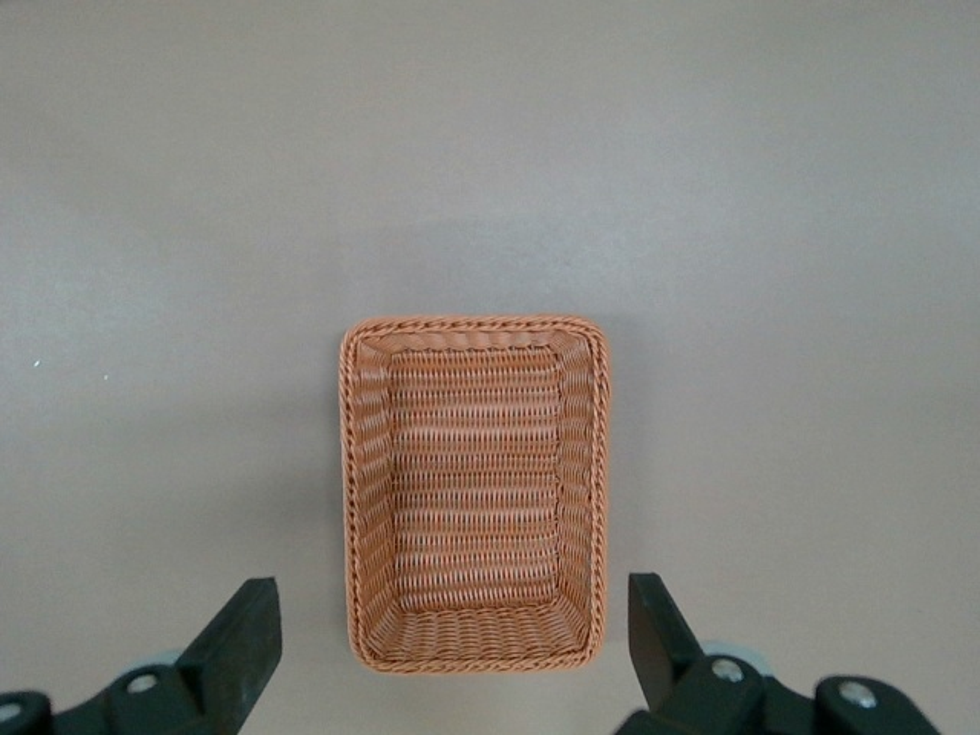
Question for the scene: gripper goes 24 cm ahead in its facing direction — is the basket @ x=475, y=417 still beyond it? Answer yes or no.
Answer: Yes.
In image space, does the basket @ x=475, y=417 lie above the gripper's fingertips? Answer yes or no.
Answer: Yes.
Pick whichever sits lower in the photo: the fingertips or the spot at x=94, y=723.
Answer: The spot at x=94, y=723.
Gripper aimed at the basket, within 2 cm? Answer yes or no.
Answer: No.
